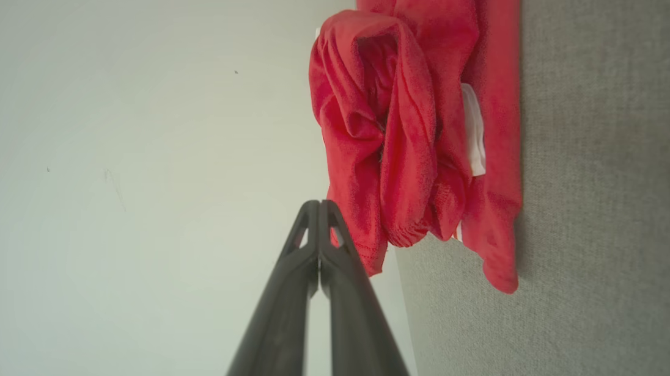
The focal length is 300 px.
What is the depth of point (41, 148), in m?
0.539
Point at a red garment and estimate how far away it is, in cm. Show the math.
Location: (427, 38)
Edges: (320, 125), (519, 125)
Apparent span = 519 - 320 = 199 px
True span ≈ 12.6 cm
Distance from the camera = focal length × true span / apparent span = 300 × 12.6 / 199 = 19.0 cm
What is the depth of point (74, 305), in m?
0.619
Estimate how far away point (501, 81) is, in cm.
18.2
